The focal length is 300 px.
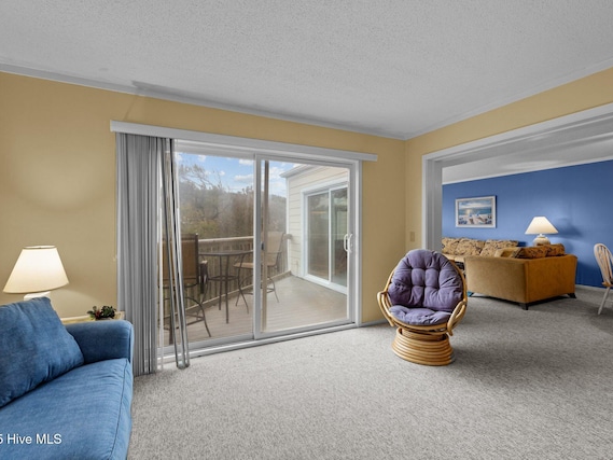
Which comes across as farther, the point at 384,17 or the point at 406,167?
the point at 406,167

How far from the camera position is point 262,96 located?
9.34 ft

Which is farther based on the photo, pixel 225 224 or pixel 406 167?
pixel 406 167

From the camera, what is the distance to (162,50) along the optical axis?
2103 mm

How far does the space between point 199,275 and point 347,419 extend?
193cm

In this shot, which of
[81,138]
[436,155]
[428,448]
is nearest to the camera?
[428,448]

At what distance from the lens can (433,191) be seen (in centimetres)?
386

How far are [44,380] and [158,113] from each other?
85.5 inches

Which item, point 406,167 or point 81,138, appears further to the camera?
point 406,167

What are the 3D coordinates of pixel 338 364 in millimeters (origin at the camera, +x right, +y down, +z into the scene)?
(298, 1236, 2799)

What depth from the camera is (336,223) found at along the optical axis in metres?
3.86

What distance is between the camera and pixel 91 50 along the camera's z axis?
2.11 metres

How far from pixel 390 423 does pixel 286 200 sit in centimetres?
232

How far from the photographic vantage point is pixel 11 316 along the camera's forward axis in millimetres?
1581

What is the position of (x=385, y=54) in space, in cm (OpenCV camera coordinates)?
(56, -124, 215)

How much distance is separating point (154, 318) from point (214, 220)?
3.50 ft

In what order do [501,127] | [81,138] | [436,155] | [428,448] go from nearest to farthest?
1. [428,448]
2. [81,138]
3. [501,127]
4. [436,155]

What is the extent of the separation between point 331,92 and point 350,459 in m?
2.73

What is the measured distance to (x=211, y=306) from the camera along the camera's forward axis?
10.6 ft

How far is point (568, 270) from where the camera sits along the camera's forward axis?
5.19 metres

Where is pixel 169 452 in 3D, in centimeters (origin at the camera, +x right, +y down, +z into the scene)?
(-77, 126, 173)

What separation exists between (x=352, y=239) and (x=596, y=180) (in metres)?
5.55

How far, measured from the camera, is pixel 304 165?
3609mm
